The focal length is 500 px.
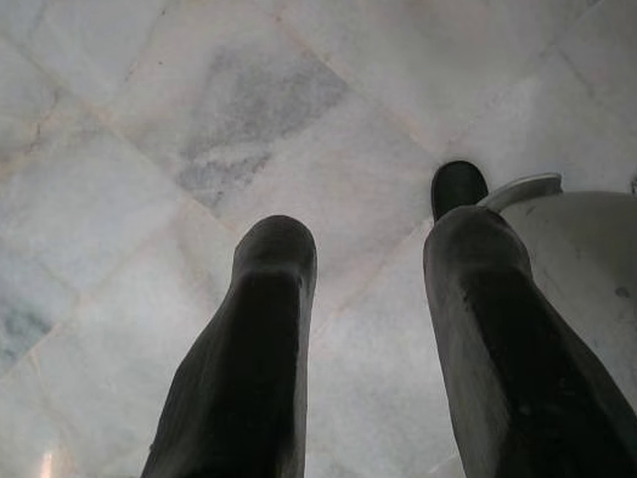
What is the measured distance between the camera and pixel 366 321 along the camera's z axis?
24.43 inches

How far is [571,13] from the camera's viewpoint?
0.512 m

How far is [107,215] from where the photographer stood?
660mm

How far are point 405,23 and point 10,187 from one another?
22.18 inches

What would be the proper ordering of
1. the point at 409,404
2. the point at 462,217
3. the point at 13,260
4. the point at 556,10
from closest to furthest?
the point at 462,217 < the point at 556,10 < the point at 409,404 < the point at 13,260

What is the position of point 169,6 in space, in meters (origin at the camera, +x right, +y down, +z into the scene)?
(-0.181, -0.283, 0.589)

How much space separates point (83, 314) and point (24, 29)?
382mm

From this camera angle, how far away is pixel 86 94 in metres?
0.632

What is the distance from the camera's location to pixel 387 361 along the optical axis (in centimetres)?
62.5

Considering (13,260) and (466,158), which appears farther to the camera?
(13,260)

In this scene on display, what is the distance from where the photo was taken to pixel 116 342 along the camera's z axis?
0.694 meters

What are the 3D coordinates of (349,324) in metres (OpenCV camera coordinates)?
(0.040, 0.107, 0.625)

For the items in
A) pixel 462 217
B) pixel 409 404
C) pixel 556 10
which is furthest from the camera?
pixel 409 404

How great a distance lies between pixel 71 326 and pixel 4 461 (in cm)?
25.6

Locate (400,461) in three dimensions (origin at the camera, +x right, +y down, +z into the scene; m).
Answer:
(0.108, 0.291, 0.648)

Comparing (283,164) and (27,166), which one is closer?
(283,164)

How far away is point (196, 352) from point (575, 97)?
0.567 metres

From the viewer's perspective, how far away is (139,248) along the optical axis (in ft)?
2.171

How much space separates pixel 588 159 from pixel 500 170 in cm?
9.8

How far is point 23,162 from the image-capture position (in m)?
0.666

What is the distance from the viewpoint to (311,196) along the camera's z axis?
60.3 cm

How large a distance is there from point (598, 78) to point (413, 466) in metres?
0.524

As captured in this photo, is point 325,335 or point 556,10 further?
point 325,335
